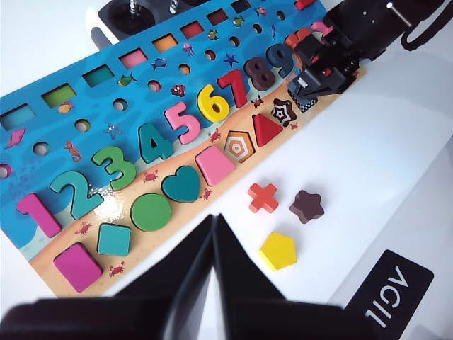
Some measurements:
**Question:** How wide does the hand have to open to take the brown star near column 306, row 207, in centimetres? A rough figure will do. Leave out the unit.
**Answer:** 3

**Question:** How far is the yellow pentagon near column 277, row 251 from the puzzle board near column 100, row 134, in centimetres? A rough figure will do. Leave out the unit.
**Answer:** 19

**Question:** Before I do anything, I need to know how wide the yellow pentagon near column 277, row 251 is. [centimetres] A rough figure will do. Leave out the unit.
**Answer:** 3

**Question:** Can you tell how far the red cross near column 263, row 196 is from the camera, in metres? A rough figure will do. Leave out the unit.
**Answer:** 0.32

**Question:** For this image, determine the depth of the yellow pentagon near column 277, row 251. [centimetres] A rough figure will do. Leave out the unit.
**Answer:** 30

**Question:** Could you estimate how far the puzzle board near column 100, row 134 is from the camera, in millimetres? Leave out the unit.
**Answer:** 288

